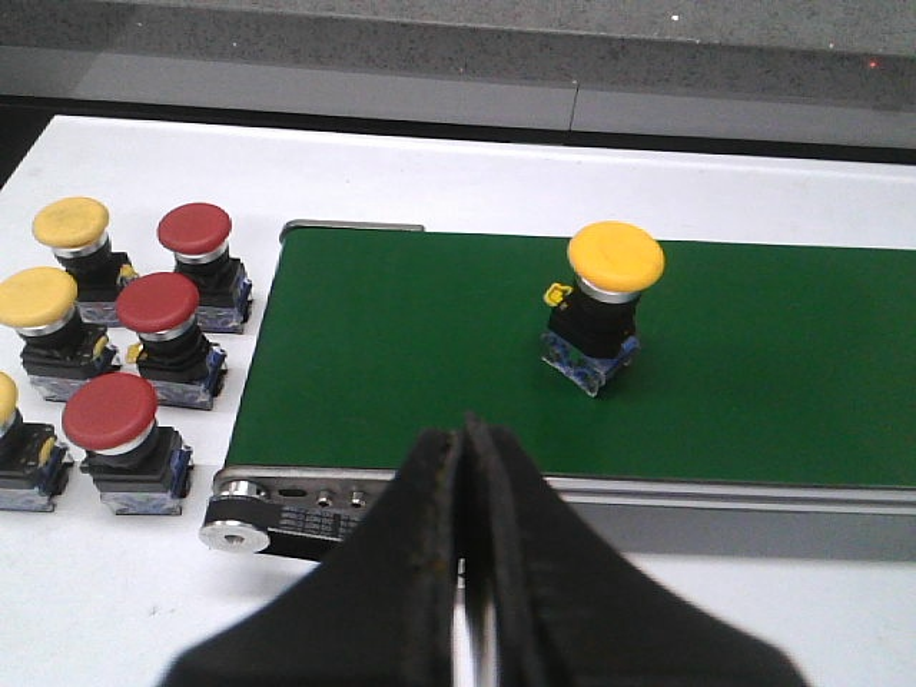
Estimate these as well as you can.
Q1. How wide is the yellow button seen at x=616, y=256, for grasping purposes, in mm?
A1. 37 mm

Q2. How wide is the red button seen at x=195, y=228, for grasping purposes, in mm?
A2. 36 mm

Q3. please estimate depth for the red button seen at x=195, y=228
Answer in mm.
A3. 374 mm

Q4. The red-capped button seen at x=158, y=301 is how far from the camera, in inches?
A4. 13.4 in

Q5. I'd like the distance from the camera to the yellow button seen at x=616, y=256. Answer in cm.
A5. 27.5 cm

